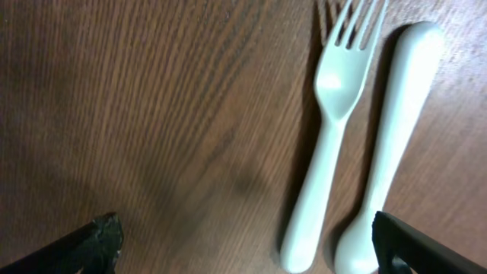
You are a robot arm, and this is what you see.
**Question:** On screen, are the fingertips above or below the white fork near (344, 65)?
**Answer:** below

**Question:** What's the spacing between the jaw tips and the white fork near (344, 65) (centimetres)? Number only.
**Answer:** 8.8

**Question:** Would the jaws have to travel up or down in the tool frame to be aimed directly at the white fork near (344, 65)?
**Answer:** up

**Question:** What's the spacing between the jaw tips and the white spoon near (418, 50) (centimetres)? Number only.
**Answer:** 11.4

